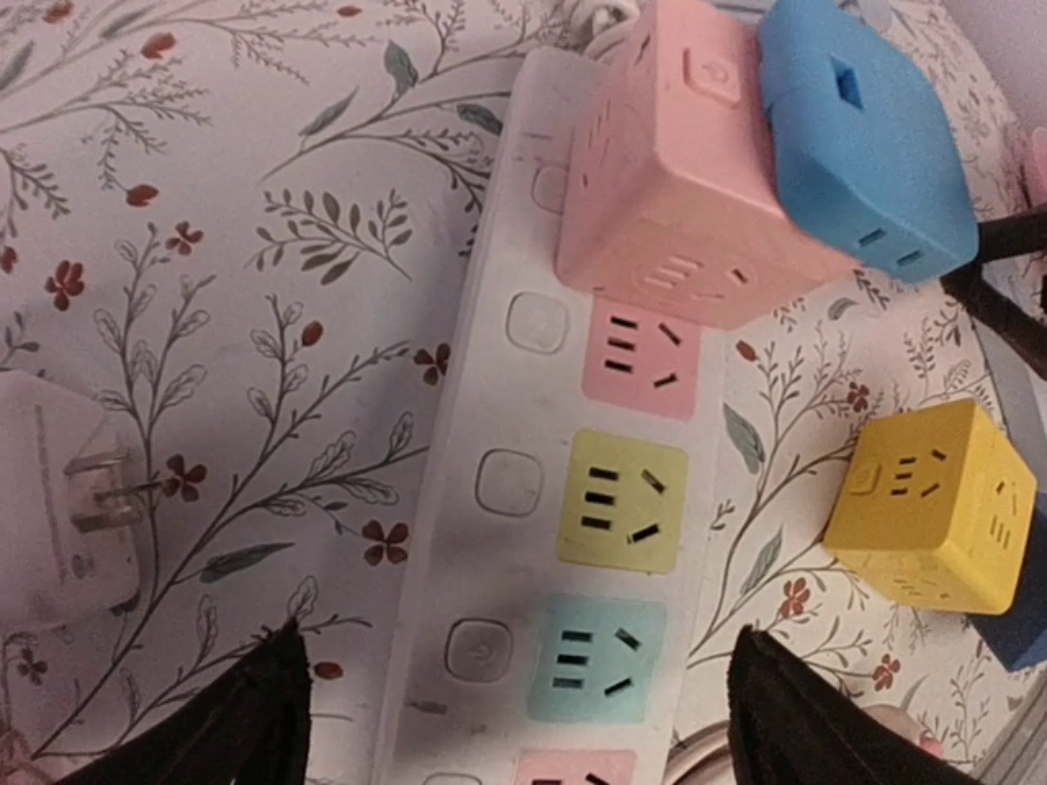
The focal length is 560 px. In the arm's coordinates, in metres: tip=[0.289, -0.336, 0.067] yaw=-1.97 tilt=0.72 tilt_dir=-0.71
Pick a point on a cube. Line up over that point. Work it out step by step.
Cube: at (933, 514)
Spot straight below the gripper: (486, 633)
Offset right in the picture ≈ 0.139 m
Offset up in the picture ≈ 0.021 m
Picture right, in the arm's axes = (cos(yaw), sin(yaw)) = (cos(-1.97), sin(-1.97)) = (-0.389, -0.921)
Picture up, in the arm's axes = (-sin(yaw), cos(yaw)) = (0.921, -0.389)
Move = offset right × picture right + offset up × picture up = 0.139 × (-0.389, -0.921) + 0.021 × (0.921, -0.389) = (-0.035, -0.136) m
Goal = tip + move = (0.289, -0.336) + (-0.035, -0.136) = (0.254, -0.472) m
Distance to move = √((-0.035)² + (-0.136)²) = 0.140 m
Lined up to begin with (within 0.02 m)? 0.140 ≥ 0.02, so no
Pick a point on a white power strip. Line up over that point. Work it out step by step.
White power strip: at (535, 669)
Spot straight below the gripper: (486, 633)
Offset right in the picture ≈ 0.012 m
Offset up in the picture ≈ -0.010 m
Picture right, in the arm's axes = (cos(yaw), sin(yaw)) = (cos(-1.97), sin(-1.97)) = (-0.389, -0.921)
Picture up, in the arm's axes = (-sin(yaw), cos(yaw)) = (0.921, -0.389)
Move = offset right × picture right + offset up × picture up = 0.012 × (-0.389, -0.921) + (-0.010) × (0.921, -0.389) = (-0.014, -0.007) m
Goal = tip + move = (0.289, -0.336) + (-0.014, -0.007) = (0.275, -0.343) m
Distance to move = √((-0.014)² + (-0.007)²) = 0.016 m
Lined up to begin with (within 0.02 m)? 0.016 < 0.02, so yes
